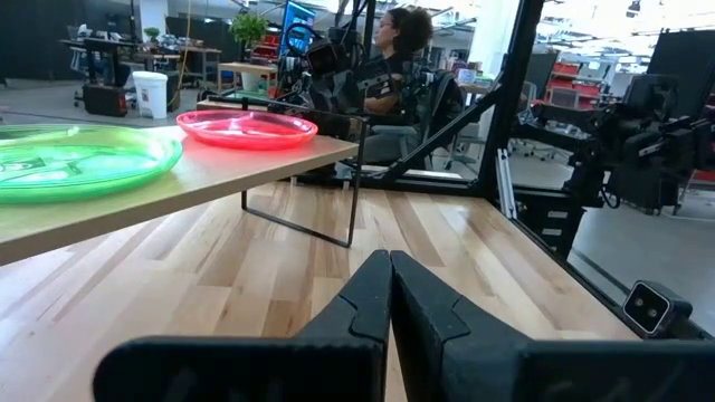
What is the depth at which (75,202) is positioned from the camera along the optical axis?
21.1cm

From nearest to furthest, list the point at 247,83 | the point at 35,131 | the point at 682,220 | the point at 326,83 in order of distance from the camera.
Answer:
1. the point at 35,131
2. the point at 326,83
3. the point at 247,83
4. the point at 682,220

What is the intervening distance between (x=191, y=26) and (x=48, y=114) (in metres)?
2.160

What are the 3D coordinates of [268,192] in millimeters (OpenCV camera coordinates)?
(-171, -21, 680)

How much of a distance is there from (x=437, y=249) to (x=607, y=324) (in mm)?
225

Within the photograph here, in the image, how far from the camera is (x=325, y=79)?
0.562 m

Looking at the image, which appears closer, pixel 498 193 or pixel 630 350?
pixel 630 350

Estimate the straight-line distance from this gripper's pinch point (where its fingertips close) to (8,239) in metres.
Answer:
0.186

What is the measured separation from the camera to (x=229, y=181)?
0.284 meters

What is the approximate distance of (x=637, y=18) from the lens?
4.285 m

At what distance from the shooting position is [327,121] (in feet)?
1.652

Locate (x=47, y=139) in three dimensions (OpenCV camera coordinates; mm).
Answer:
(-257, -53, 294)

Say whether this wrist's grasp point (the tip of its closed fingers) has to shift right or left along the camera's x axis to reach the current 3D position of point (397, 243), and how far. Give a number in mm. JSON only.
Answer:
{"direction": "right", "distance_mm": 46}

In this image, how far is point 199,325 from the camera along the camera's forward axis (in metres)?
0.338

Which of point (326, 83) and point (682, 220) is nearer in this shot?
point (326, 83)

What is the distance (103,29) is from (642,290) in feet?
22.087

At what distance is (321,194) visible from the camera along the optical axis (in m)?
0.701

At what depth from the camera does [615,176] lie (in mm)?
761

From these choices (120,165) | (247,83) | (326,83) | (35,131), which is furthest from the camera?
(247,83)

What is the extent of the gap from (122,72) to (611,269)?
629.3 centimetres

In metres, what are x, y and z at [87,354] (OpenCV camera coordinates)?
(-0.222, 0.123, 0.291)

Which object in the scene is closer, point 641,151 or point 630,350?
point 630,350

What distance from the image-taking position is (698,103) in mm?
3084

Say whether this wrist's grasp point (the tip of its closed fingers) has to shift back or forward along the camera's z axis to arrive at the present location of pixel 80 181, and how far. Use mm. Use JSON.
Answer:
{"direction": "forward", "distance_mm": 108}

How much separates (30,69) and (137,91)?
67.39 inches

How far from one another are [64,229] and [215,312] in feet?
0.637

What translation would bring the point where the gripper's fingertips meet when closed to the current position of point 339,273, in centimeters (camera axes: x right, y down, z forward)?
(-3.6, 6.8, 34.3)
